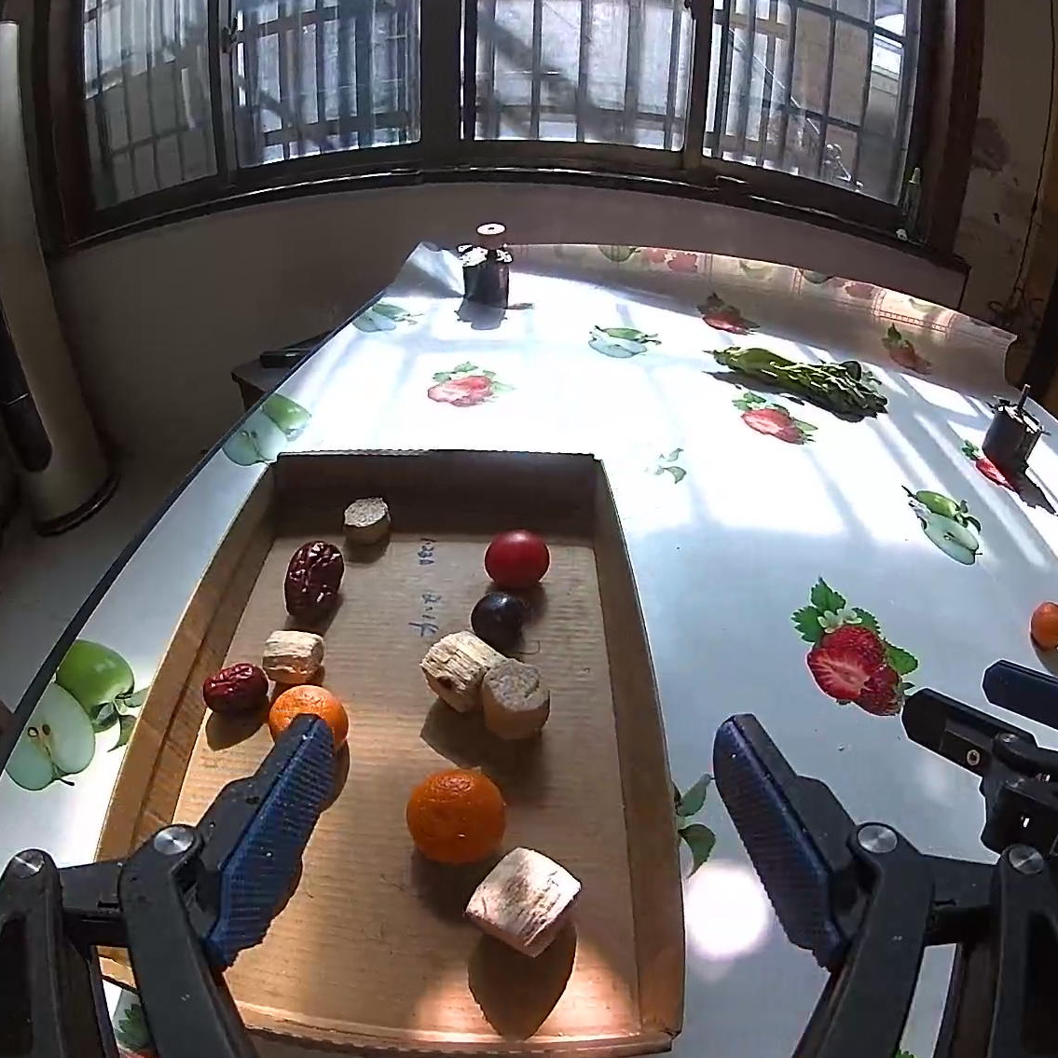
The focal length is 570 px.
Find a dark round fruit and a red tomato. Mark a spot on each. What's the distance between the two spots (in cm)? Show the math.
Dark round fruit: pixel (500, 615), depth ≈ 25.7 cm
Red tomato: pixel (515, 561), depth ≈ 28.0 cm
Gap across the image ≈ 2.5 cm
Depth gap = 28.0 - 25.7 = 2.3 cm
Total distance = √(gap across the image² + depth gap²) = √(2.5² + 2.3²) = 3.4 cm
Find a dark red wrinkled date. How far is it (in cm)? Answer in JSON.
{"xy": [313, 578], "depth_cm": 26.7}
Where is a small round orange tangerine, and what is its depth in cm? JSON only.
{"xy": [459, 817], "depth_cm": 17.7}
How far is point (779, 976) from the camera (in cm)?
15.6
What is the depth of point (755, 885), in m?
0.185
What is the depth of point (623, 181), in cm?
105.7
